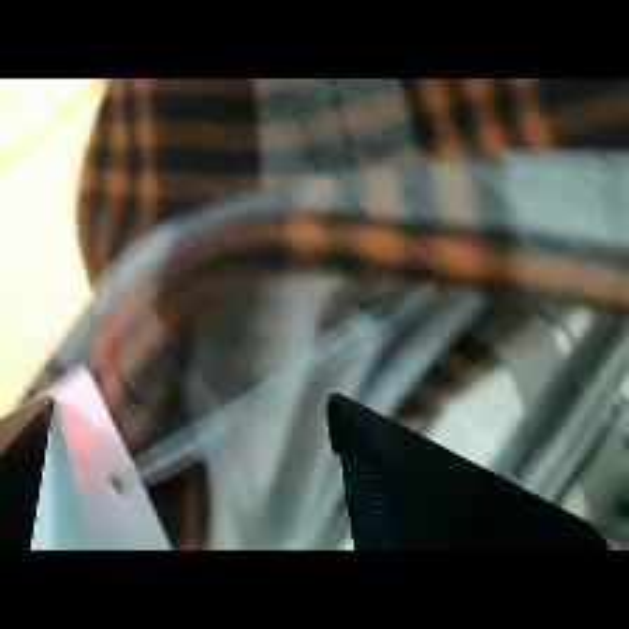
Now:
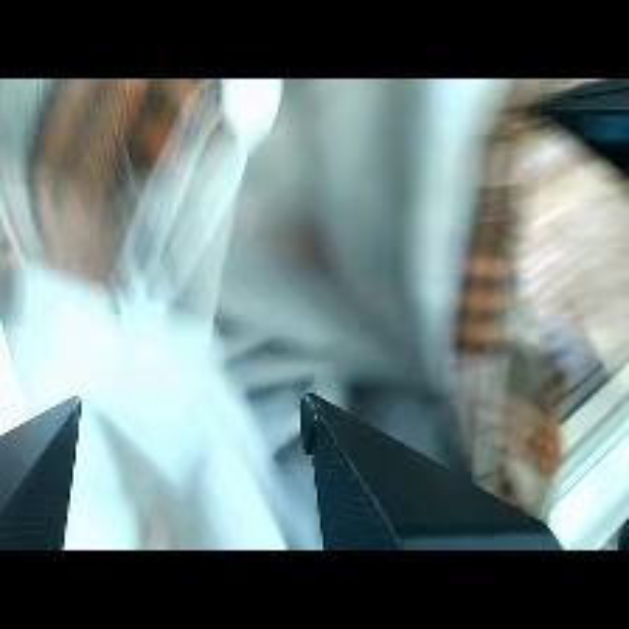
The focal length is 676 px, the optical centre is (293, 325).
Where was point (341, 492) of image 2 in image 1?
on the gripper
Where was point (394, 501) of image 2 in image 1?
on the gripper
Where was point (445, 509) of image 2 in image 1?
on the gripper
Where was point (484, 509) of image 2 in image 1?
on the gripper
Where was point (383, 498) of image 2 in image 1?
on the gripper
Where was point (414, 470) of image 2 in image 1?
on the gripper
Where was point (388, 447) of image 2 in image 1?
on the gripper
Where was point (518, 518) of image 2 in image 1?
on the gripper
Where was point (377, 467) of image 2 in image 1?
on the gripper
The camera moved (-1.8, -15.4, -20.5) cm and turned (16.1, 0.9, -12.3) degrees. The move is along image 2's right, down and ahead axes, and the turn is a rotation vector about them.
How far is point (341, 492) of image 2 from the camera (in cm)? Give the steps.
Same point in image 1: it moves with the camera, so can't triangulate
Depth ~ 13.5 cm
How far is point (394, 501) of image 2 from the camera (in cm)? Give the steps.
Same point in image 1: it moves with the camera, so can't triangulate
Depth ~ 10.9 cm
